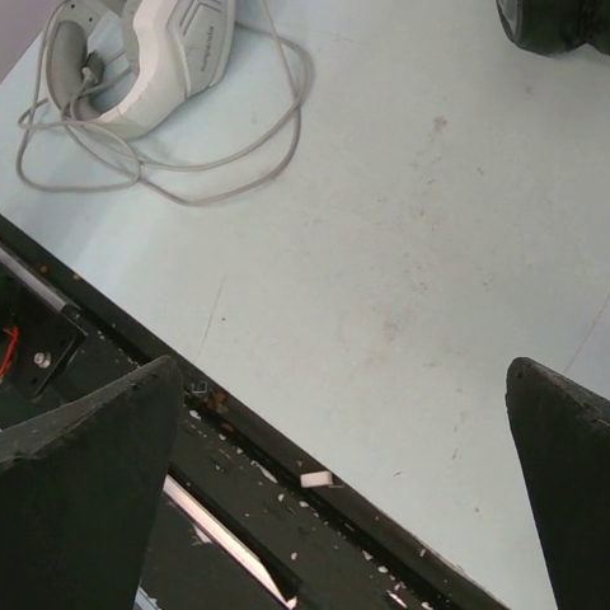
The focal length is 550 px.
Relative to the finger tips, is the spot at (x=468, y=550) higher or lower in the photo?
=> lower
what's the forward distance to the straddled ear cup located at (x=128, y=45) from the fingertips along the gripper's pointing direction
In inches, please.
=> 15.0 inches
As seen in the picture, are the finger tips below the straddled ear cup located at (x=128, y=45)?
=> yes
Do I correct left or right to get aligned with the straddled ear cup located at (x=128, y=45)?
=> left
